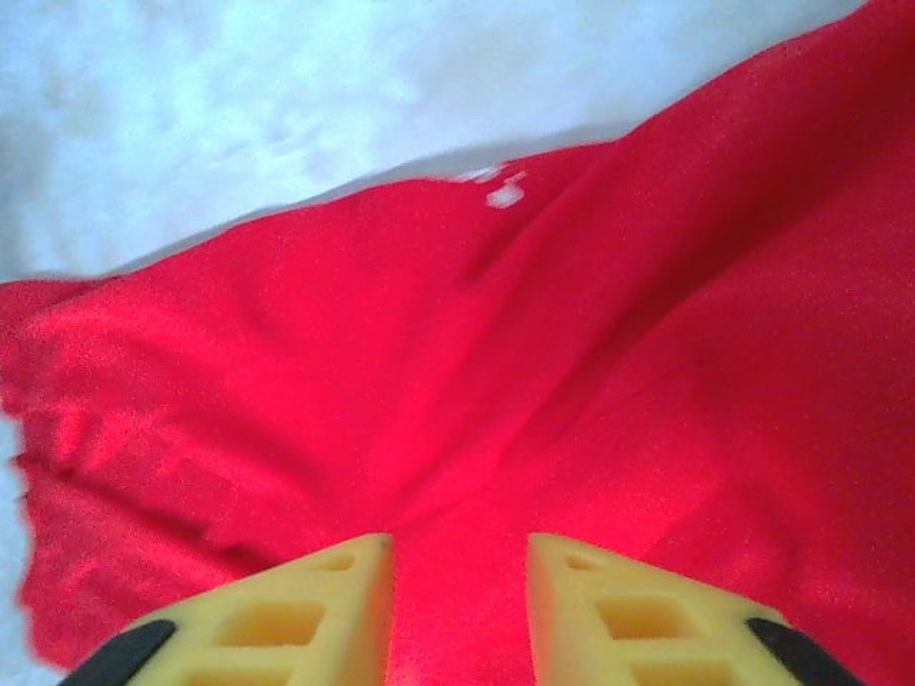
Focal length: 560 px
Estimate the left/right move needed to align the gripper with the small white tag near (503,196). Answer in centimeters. Right: 1.3 centimeters
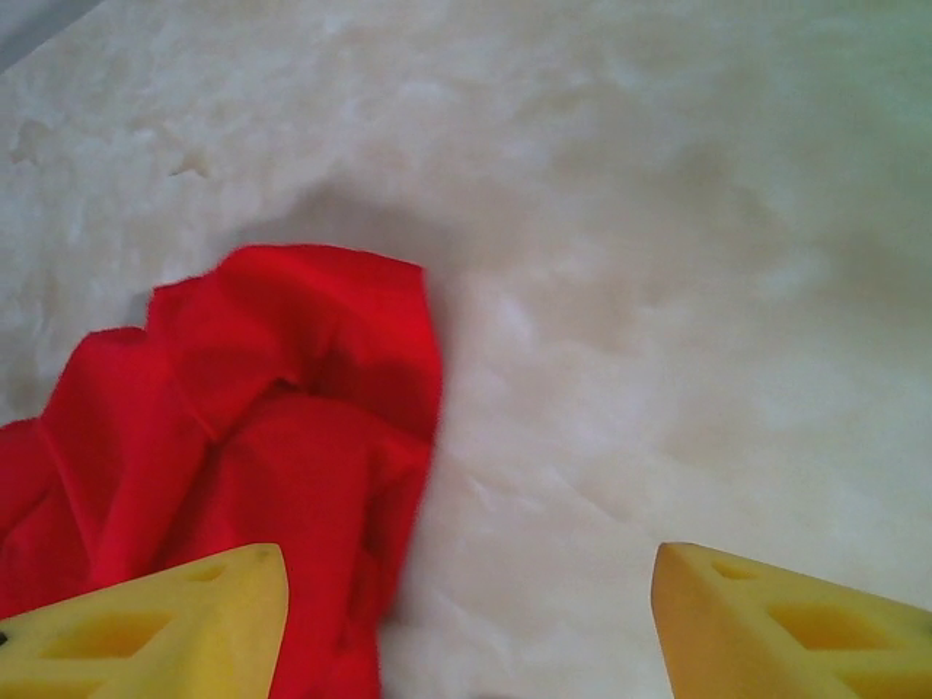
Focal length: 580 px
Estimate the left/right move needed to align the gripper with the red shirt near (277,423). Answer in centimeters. Left: 6.2 centimeters
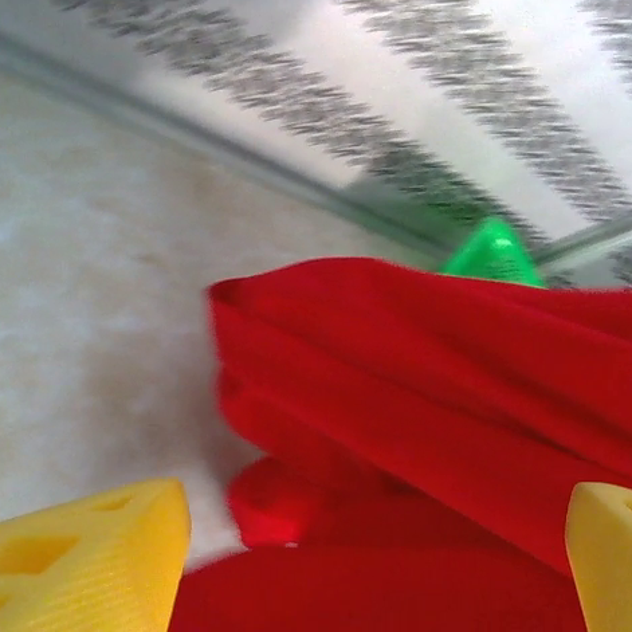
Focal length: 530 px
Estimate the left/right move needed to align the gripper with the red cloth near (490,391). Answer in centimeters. Right: 4.2 centimeters
